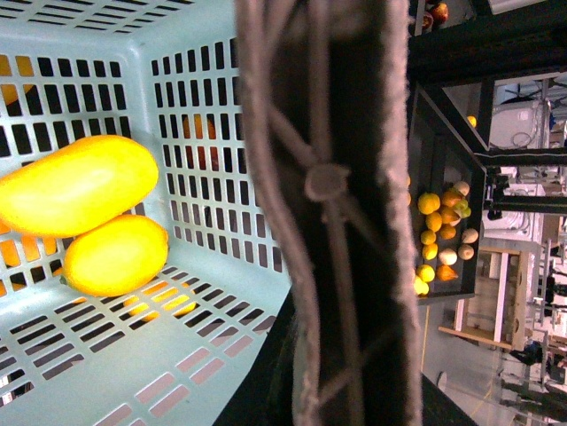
(1) Quick check: width of the shorter lemon, in centimeters? Number only.
Solution: 6
(2) Between the shorter lemon and the long mango, which is nearer the lens?
Solution: long mango
